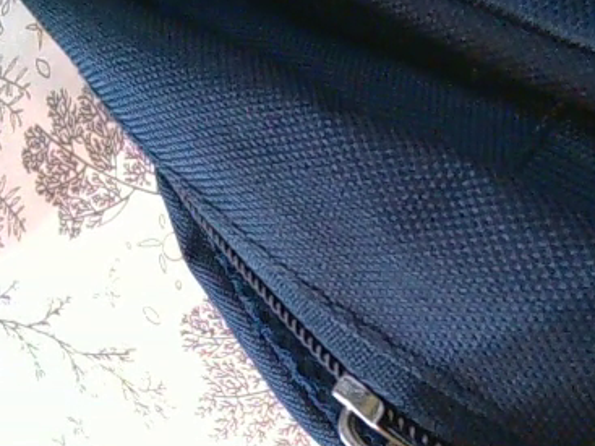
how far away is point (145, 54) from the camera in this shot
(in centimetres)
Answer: 10.0 cm
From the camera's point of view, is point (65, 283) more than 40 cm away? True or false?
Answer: False
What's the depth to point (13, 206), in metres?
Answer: 0.238 m
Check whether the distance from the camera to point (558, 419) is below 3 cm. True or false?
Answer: False
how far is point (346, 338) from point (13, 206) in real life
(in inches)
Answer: 7.1 in
